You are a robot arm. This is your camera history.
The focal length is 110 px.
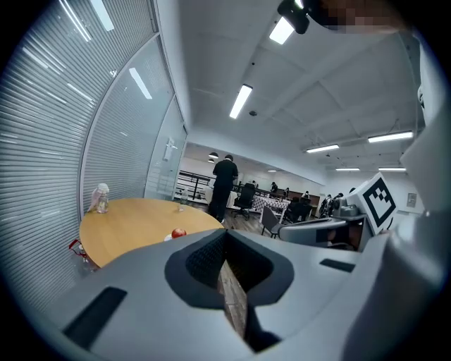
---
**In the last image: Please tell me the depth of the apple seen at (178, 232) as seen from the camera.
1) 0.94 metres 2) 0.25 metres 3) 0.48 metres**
3

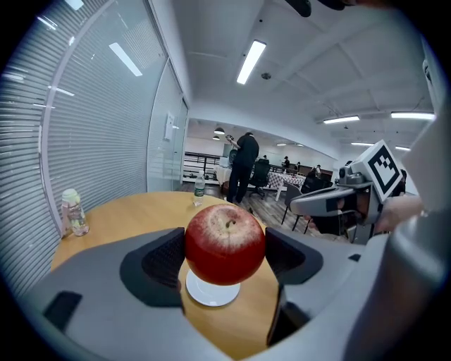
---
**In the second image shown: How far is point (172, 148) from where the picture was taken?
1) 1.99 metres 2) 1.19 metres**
1

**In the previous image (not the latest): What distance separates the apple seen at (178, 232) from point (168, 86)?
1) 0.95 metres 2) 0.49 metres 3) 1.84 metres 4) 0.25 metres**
3

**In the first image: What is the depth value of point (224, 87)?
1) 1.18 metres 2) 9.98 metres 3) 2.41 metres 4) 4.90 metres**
3

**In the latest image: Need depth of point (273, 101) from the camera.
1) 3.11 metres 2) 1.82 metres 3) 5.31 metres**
1

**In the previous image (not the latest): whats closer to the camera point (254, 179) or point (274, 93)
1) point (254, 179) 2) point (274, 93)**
2

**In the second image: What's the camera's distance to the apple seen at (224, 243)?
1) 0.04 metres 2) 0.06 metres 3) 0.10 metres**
2

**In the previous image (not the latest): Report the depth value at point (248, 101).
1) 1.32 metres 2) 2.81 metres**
2

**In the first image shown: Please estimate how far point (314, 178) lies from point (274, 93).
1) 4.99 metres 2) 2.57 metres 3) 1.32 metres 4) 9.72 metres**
1

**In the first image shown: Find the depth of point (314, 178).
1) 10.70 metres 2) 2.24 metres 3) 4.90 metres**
3

